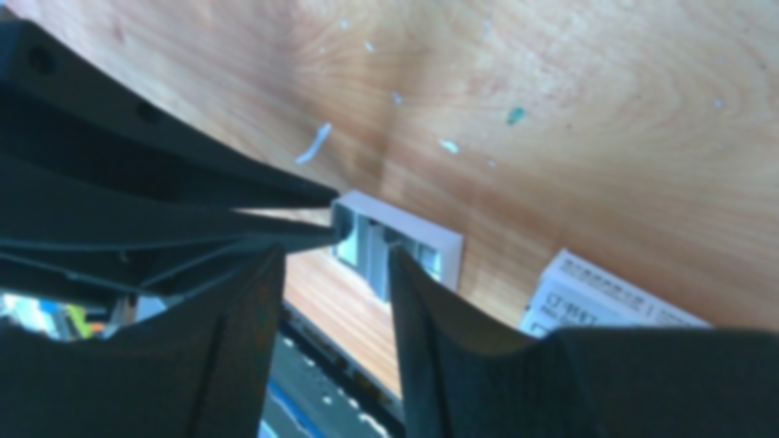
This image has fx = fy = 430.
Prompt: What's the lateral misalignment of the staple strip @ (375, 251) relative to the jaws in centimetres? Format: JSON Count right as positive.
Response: {"right_cm": 1.4}

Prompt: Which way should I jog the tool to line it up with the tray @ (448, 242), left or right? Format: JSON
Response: {"estimate": "right"}

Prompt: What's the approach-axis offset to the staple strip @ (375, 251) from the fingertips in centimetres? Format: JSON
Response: {"estimate_cm": 1.0}

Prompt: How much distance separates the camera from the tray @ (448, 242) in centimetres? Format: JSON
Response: {"estimate_cm": 15.2}

